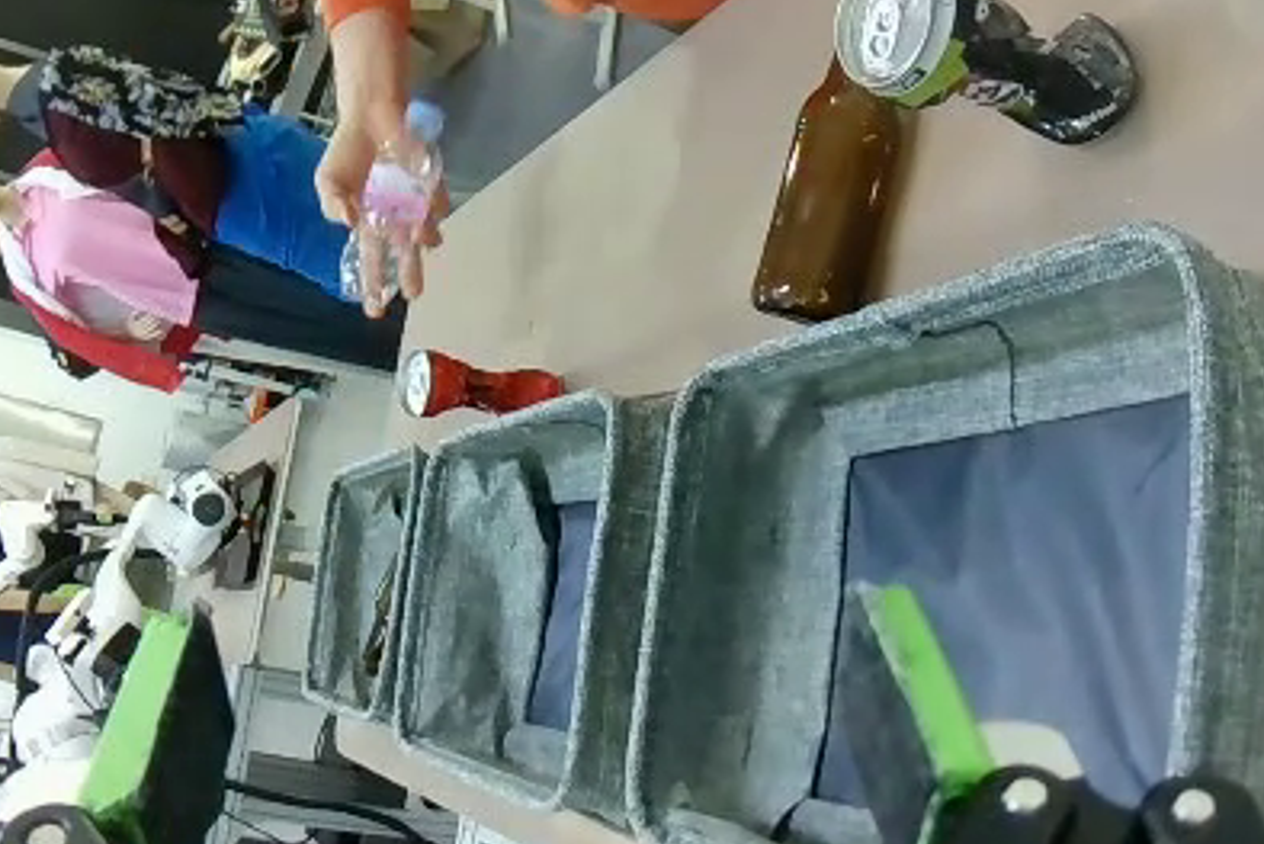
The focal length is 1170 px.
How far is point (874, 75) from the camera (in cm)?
40.8
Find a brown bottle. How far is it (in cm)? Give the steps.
Location: (826, 216)
Edge pixels: (780, 182), (882, 209)
Size in the image = √((882 - 780)² + (209 - 182)²) = 106 px
True size ≈ 5.4 cm
Distance from the camera = focal length · true size / size in the image = 1170 · 5.4 / 106 = 59.6 cm
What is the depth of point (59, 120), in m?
2.225
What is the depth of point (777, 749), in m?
0.504
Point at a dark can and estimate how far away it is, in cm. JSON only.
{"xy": [925, 36], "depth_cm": 38.8}
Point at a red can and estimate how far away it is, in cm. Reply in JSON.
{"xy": [441, 383], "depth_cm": 85.0}
